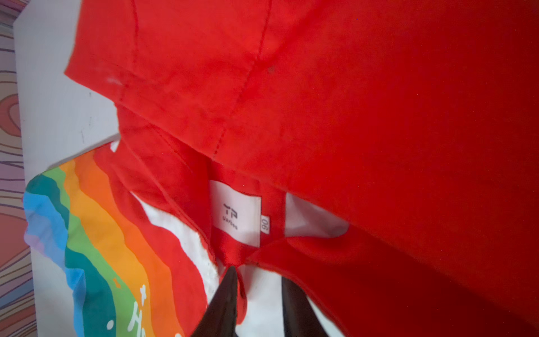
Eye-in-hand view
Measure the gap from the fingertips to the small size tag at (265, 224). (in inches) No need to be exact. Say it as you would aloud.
one inch
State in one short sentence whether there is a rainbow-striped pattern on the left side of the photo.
Yes, there is a rainbow-striped pattern on the left side.
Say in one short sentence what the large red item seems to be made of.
It seems to be made of fabric.
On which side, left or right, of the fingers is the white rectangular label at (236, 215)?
left
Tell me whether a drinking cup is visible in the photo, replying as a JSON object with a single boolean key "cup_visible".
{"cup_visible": false}
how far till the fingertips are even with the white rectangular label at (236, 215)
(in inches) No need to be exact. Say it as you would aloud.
one inch
